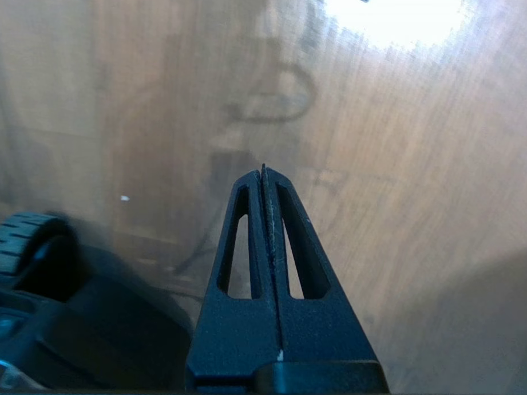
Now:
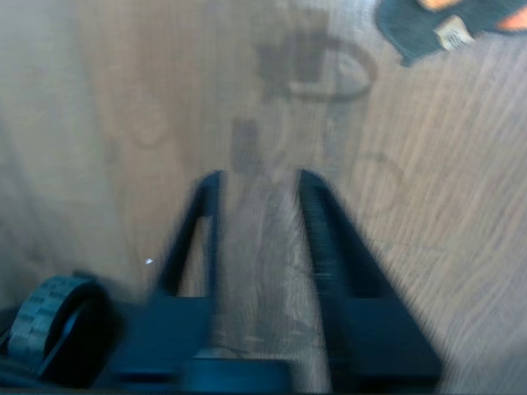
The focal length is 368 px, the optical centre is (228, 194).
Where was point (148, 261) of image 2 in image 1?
[123, 198]
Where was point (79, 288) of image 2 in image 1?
[51, 222]
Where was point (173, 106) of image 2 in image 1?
[165, 34]
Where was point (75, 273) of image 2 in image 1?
[47, 213]
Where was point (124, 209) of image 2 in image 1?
[106, 140]
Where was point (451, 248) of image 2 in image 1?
[398, 178]
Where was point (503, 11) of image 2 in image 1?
out of view
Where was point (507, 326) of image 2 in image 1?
[443, 257]
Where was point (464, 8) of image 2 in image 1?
out of view
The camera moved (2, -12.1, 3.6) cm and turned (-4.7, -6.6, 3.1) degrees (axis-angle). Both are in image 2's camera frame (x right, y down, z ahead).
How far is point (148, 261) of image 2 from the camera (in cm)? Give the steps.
Same point in image 1: (123, 198)
Lens distortion: small
With the camera's turn undone = (123, 198) rotated by (4.7, 6.6, -3.1) degrees = (167, 172)
Disparity in y = 172 − 261 = -89 px
Pixels from centre = 172 − 194 = -22 px
Depth = (focal length × move down − pixels from centre × move ahead) ÷ disparity = (368 × (-12.1) − (-22) × 3.6) ÷ (-89) = (-4452.8 − (-79.2)) ÷ (-89) = -4373.6 ÷ (-89) = 49.1 cm
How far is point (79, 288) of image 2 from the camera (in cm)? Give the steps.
Same point in image 1: (51, 222)
Lens distortion: small
With the camera's turn undone = (51, 222) rotated by (4.7, 6.6, -3.1) degrees = (102, 199)
Disparity in y = 199 − 288 = -89 px
Pixels from centre = 199 − 194 = 5 px
Depth = (focal length × move down − pixels from centre × move ahead) ÷ disparity = (368 × (-12.1) − 5 × 3.6) ÷ (-89) = (-4452.8 − 18) ÷ (-89) = -4470.8 ÷ (-89) = 50.2 cm
